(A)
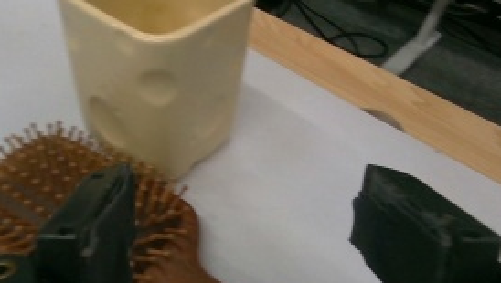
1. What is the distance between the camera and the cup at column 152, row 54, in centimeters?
17.3 cm
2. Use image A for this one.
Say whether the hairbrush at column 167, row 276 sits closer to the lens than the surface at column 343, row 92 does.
yes
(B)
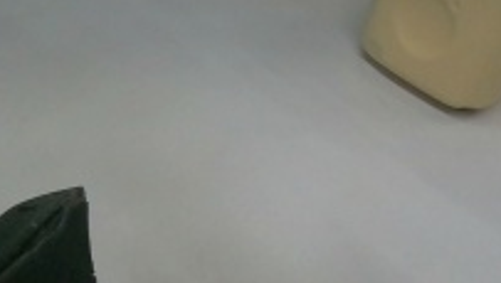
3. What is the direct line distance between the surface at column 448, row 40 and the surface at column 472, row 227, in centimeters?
8.6 cm
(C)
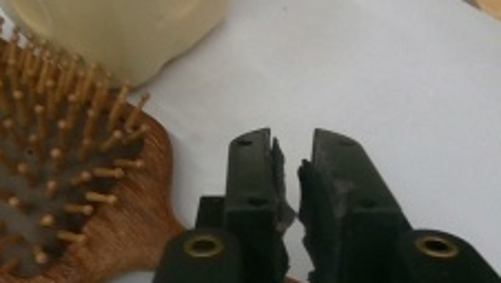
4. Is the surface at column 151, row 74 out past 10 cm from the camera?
yes
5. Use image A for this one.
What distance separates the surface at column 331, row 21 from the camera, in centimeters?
174.4 cm
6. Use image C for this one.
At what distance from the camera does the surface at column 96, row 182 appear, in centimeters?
16.0 cm
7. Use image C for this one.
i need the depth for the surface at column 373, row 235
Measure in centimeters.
7.5 cm
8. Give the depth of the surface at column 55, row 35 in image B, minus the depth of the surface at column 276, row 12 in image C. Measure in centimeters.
5.6 cm
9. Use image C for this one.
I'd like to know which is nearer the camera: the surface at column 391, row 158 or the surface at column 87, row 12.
the surface at column 87, row 12
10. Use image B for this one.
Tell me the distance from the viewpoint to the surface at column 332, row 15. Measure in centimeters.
33.1 cm
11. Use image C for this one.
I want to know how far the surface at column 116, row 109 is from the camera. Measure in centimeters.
17.1 cm
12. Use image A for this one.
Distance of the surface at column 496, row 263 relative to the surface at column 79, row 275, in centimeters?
7.1 cm
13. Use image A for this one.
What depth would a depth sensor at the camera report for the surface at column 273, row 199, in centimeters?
25.7 cm
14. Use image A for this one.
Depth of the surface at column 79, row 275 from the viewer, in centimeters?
6.3 cm
